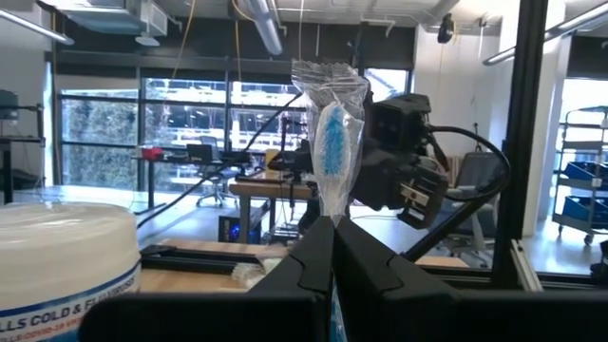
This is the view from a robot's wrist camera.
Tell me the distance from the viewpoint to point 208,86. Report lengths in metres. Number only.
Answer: 4.56
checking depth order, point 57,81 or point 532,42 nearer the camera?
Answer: point 532,42
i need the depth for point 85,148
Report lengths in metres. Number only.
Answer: 4.69
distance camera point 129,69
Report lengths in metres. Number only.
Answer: 4.63
